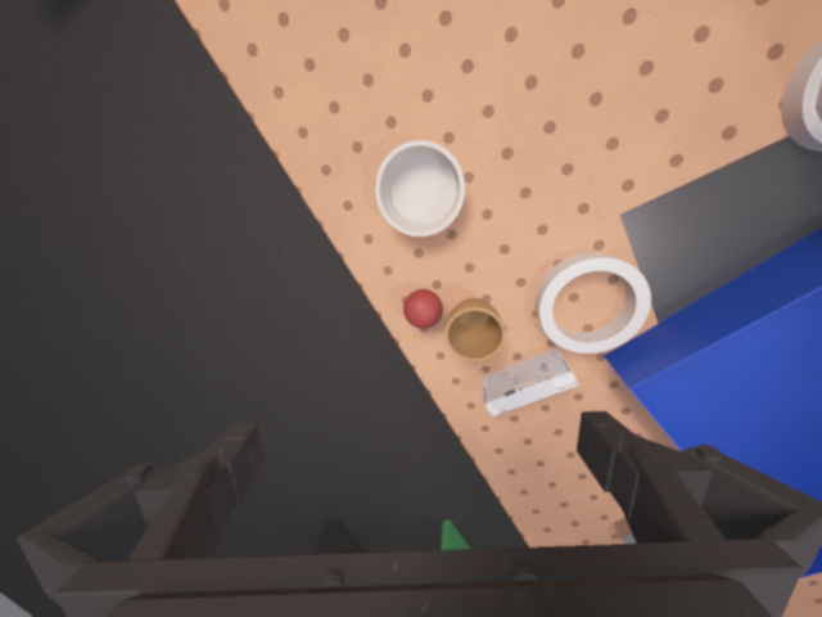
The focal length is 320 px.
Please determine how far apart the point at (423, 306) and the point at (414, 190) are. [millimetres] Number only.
115
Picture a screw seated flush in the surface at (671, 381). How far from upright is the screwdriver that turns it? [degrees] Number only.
0
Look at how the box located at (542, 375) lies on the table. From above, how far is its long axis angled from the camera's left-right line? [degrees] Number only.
32
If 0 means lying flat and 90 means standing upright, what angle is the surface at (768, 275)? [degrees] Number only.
90
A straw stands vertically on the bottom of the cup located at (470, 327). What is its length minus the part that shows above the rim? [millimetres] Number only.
50
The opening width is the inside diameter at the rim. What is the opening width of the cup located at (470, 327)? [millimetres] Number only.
51
